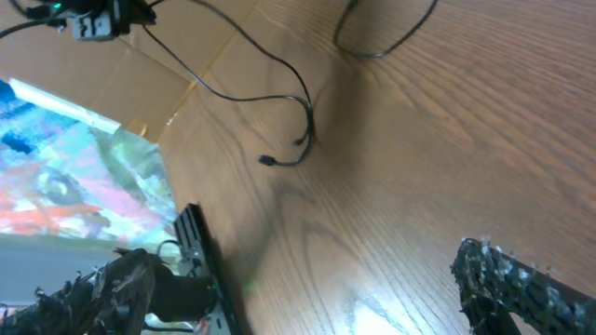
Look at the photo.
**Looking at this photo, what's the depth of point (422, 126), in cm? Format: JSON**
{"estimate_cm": 36.8}

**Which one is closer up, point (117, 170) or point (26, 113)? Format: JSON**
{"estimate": "point (26, 113)"}

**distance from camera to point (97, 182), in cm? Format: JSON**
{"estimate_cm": 87.9}

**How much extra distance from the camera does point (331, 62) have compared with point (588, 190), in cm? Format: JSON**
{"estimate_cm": 26.0}

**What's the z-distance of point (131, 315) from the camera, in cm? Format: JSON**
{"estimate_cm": 8.5}

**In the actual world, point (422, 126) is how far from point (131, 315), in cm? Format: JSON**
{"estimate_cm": 35.9}

